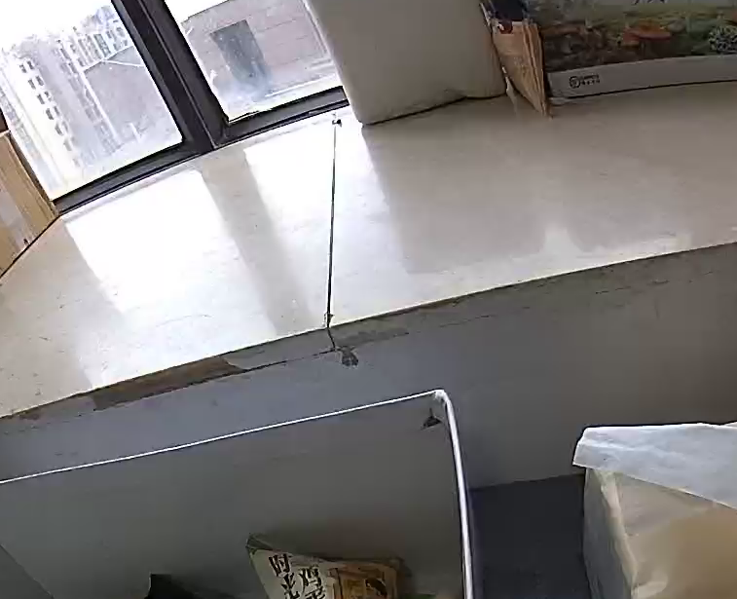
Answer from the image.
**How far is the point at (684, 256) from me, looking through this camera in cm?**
26.4 centimetres.

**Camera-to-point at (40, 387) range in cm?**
32.8 centimetres.

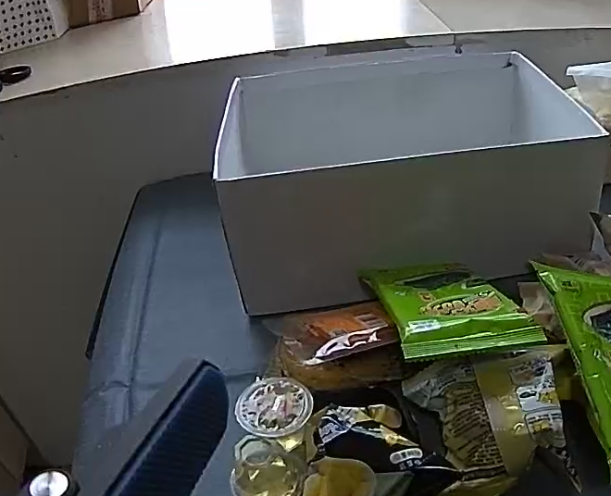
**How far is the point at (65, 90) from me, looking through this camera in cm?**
57.8 centimetres.

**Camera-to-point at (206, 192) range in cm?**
61.1 centimetres.

